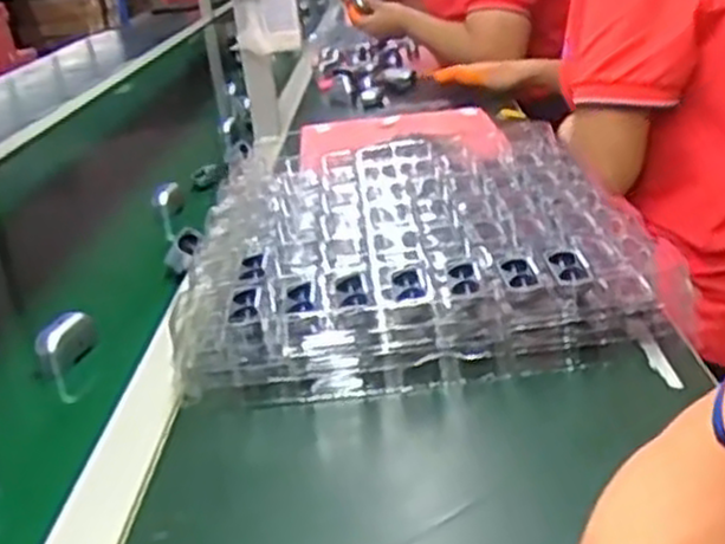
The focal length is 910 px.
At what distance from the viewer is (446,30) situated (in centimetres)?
170.7

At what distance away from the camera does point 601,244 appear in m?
0.706

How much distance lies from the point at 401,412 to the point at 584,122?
18.80 inches

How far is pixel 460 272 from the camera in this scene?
643 millimetres

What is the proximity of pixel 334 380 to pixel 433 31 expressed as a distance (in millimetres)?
1274

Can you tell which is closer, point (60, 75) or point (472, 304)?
point (472, 304)

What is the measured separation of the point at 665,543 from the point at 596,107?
719 mm

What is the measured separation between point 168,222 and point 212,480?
1.753ft

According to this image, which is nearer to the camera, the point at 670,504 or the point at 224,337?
the point at 670,504

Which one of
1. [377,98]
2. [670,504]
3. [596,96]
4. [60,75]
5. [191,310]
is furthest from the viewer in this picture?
[60,75]

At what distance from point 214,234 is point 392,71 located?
99.6 centimetres

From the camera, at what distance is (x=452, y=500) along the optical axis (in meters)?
0.500

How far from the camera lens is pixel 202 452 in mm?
570

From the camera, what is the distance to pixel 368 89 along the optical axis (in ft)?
5.028

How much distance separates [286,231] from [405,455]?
1.005ft

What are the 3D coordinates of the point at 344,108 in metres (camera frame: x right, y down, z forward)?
(-0.028, -0.263, 1.465)

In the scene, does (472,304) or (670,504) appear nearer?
(670,504)

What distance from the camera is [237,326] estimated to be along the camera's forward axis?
0.601 metres

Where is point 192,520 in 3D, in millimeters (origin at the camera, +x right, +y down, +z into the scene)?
(-93, 136, 502)

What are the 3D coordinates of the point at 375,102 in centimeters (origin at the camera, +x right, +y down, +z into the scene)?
(2.1, -27.7, 148.6)

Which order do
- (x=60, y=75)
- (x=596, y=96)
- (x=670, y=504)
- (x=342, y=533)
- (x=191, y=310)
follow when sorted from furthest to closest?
1. (x=60, y=75)
2. (x=596, y=96)
3. (x=191, y=310)
4. (x=342, y=533)
5. (x=670, y=504)

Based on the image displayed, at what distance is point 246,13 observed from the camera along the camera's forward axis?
1.249m

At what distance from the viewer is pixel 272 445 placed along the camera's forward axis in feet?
1.884
